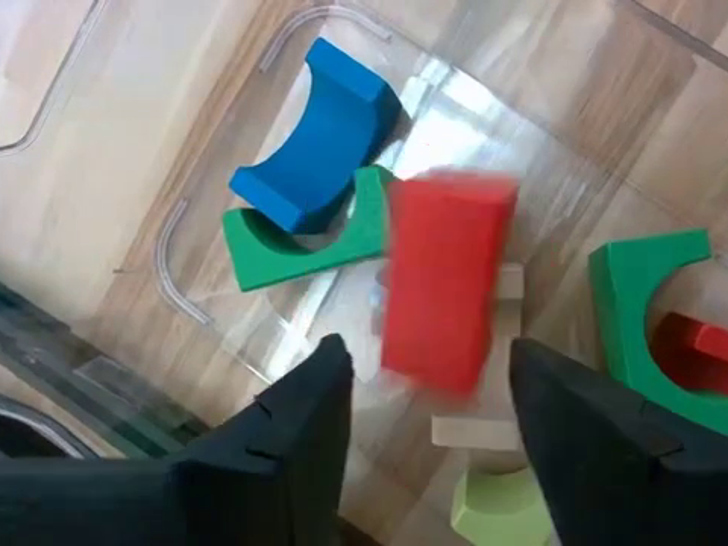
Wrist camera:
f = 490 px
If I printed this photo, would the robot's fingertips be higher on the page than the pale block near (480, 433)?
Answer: Yes.
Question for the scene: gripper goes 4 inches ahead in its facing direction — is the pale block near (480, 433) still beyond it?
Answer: No.
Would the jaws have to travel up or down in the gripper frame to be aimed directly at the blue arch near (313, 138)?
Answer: up
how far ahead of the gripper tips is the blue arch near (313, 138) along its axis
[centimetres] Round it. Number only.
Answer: 9
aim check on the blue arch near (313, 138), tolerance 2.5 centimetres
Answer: No.
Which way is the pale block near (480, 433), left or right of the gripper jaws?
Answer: right
